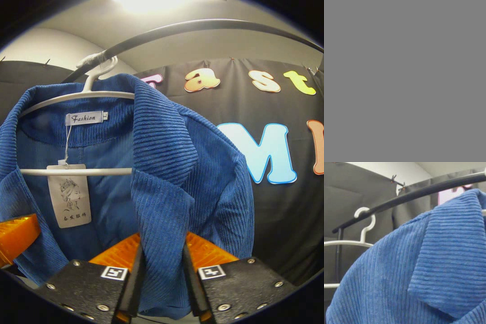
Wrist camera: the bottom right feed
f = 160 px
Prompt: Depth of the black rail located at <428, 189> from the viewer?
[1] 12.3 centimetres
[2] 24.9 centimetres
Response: 2

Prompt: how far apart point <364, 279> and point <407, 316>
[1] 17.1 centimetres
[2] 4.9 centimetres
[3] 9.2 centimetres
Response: 2

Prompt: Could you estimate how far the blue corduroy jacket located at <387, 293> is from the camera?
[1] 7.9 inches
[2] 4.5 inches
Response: 2

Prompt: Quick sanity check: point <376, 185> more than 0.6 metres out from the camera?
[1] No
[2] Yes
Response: 2

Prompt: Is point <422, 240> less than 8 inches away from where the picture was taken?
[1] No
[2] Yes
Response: 2

